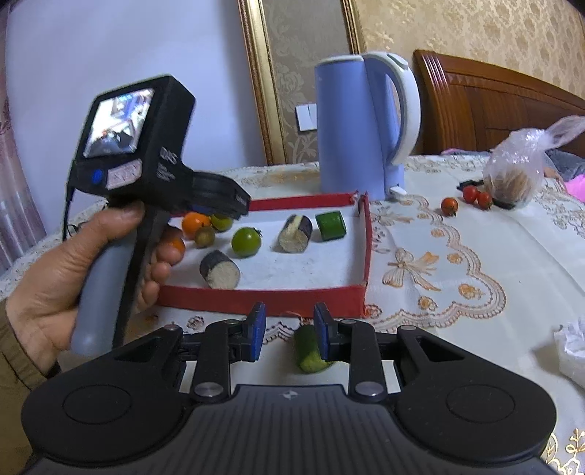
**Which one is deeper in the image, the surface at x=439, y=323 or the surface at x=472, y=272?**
surface at x=472, y=272

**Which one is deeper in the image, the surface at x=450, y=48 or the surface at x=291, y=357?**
surface at x=450, y=48

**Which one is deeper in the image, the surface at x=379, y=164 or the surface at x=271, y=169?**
surface at x=271, y=169

